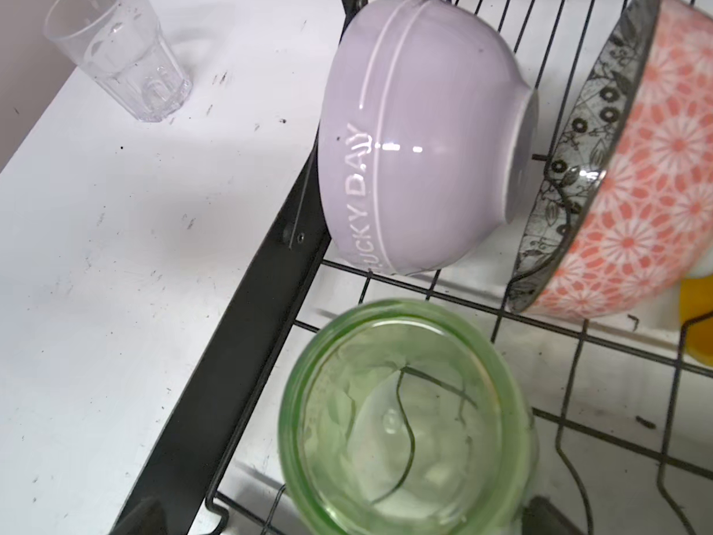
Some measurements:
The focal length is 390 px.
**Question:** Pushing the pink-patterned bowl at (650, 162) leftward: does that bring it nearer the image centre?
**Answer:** Yes.

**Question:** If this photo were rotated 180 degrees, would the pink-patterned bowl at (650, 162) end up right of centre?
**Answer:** No.

